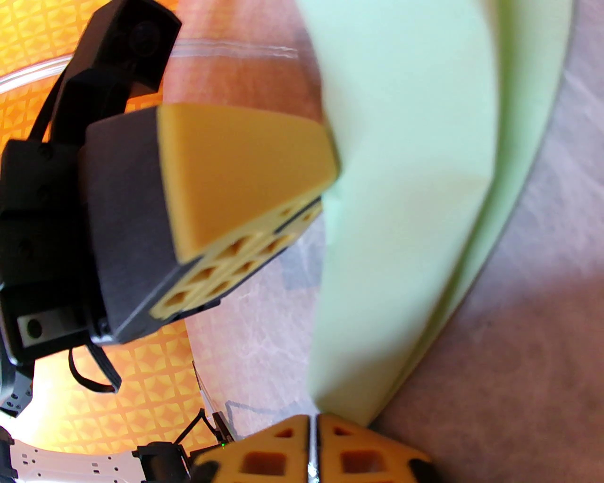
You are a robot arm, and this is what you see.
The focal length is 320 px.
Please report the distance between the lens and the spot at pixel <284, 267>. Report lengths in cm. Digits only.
11.6
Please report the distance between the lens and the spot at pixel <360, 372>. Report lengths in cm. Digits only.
7.7
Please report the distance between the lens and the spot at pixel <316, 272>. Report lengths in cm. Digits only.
9.6
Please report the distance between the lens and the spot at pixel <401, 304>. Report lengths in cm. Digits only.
6.1
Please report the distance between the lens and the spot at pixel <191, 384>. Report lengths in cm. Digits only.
63.7
